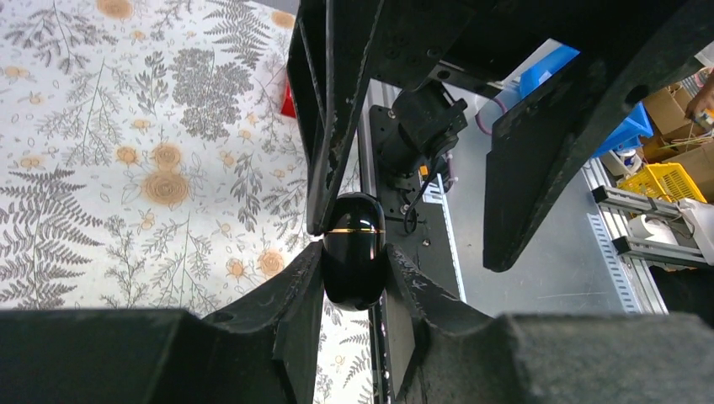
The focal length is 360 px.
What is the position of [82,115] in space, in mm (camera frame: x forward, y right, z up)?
(393, -303, 99)

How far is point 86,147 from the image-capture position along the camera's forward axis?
0.379m

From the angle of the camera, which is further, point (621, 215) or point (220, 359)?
point (621, 215)

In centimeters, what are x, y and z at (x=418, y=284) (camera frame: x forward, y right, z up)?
(9.6, 1.6, -2.1)

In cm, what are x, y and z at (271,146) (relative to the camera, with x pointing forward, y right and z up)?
(47.4, -11.4, 7.8)

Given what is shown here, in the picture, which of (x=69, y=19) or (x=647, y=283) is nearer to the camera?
(x=69, y=19)

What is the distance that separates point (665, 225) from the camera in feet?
2.535

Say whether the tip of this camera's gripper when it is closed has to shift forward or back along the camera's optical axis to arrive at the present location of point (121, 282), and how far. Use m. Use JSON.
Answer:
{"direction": "forward", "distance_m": 0.187}

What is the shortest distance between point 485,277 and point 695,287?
56.7 centimetres

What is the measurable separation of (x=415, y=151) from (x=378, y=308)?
0.682 ft

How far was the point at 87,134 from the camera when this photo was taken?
38.6 centimetres

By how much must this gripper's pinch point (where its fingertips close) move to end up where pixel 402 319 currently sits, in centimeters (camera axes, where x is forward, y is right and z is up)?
(-7.5, 1.1, -0.5)

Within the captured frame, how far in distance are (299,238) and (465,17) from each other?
33.6cm

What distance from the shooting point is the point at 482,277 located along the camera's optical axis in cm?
51.1

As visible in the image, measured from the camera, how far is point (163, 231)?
0.371 metres

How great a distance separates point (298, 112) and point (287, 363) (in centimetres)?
10.5

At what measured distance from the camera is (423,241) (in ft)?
1.622

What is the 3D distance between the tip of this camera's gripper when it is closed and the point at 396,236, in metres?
0.337

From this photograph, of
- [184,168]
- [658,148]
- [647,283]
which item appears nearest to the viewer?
[184,168]

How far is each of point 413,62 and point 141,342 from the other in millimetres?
148

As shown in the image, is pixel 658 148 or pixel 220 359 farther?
pixel 658 148

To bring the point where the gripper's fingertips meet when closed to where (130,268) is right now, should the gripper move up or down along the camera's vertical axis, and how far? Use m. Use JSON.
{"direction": "down", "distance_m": 0.042}

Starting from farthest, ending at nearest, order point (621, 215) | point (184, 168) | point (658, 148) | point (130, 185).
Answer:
point (658, 148), point (621, 215), point (184, 168), point (130, 185)

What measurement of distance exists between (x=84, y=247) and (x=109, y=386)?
389mm

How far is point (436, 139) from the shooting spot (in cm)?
43.3

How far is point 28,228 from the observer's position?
326 millimetres

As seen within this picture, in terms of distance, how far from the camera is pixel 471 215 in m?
0.559
